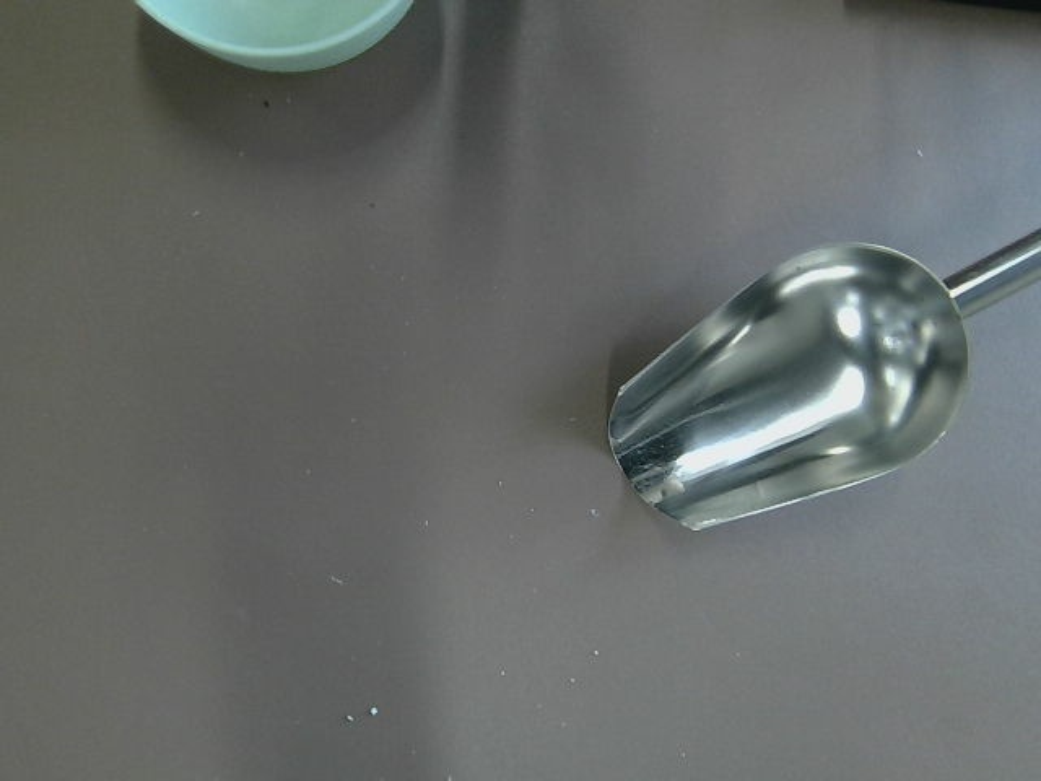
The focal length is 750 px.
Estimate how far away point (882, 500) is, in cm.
34.6
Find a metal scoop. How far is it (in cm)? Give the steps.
Location: (796, 381)
Opposite edges: (798, 256), (871, 477)
Size in the image = sqrt((871 - 798)**2 + (477 - 256)**2) = 233 px
Real size ~ 10.0 cm
Depth = focal length * real size / size in the image = 750 * 10.0 / 233 = 32.2 cm
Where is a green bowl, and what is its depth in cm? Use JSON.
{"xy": [277, 25], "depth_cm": 32.8}
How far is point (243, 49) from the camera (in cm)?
27.8
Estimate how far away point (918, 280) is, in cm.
30.1
